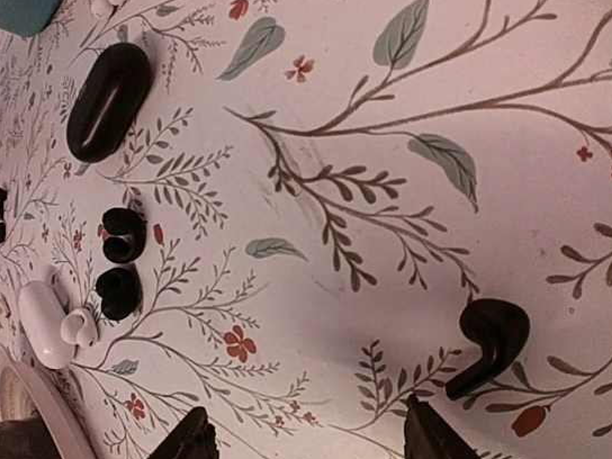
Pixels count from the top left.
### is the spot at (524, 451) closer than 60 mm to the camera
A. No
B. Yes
A

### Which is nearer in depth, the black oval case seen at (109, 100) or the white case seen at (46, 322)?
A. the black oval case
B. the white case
A

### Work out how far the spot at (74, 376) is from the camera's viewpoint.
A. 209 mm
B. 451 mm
A

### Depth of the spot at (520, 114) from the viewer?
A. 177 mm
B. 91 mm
B

